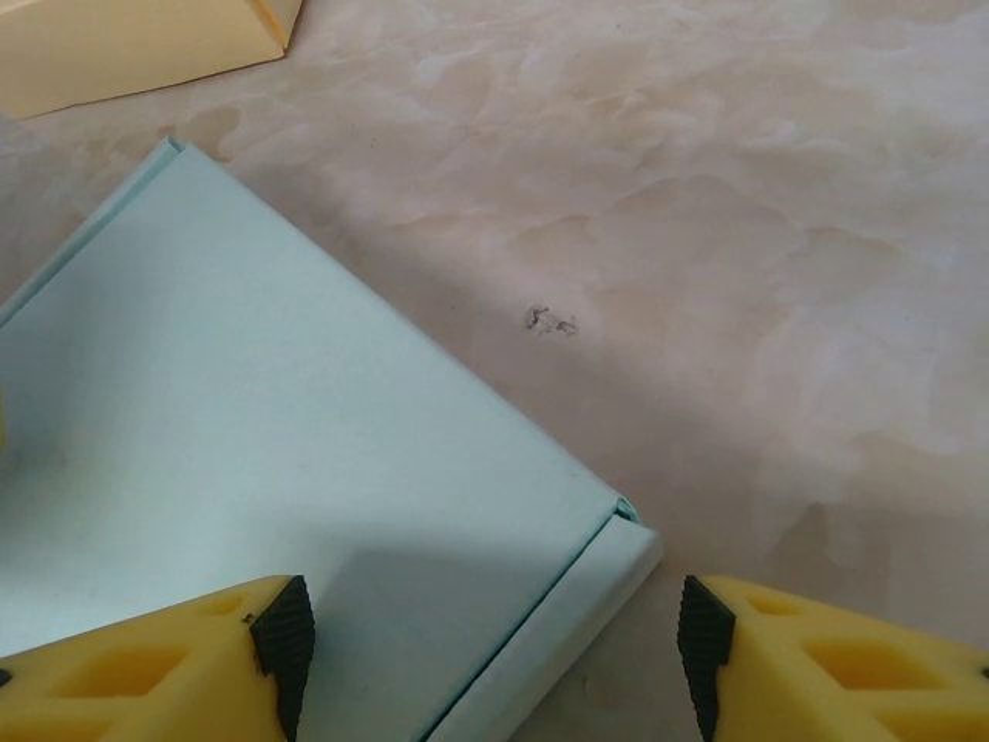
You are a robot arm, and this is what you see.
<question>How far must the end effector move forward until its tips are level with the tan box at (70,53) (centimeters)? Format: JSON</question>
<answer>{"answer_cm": 19}</answer>
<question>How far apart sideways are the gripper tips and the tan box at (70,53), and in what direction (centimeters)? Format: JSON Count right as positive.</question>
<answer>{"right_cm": -16}</answer>
